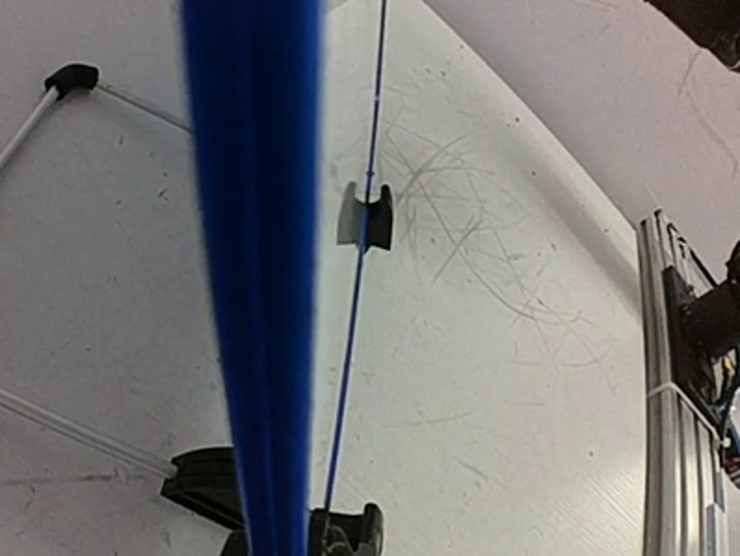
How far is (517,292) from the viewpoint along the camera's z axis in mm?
419

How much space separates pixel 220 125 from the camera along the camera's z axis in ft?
0.117

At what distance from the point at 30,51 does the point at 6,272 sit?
11.7 cm

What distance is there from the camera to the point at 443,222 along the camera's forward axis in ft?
1.321

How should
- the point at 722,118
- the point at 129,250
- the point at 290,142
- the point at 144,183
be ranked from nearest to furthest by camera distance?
the point at 290,142 < the point at 129,250 < the point at 144,183 < the point at 722,118

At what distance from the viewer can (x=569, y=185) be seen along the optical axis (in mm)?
623

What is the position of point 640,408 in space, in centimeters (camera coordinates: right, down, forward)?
(21.3, 10.3, 46.3)

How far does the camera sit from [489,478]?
30.1cm

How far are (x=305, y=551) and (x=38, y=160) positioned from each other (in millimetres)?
205

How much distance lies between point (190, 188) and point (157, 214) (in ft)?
0.087

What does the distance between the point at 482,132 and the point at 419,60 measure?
8.5 cm

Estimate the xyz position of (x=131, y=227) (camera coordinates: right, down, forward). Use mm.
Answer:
(-93, -19, 235)

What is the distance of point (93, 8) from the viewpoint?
284 mm

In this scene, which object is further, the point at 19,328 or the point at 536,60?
the point at 536,60

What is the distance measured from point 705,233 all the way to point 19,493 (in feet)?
2.485

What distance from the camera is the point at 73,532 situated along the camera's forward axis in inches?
6.37

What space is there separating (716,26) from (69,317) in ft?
0.824

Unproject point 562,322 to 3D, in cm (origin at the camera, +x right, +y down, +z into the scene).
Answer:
(13.9, 3.3, 44.3)

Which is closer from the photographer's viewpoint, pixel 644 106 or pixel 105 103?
pixel 105 103

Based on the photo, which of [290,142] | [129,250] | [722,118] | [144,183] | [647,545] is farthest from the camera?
[722,118]

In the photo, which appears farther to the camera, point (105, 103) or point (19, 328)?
point (105, 103)

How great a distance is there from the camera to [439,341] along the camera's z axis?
1.087 ft

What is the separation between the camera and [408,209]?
1.254ft
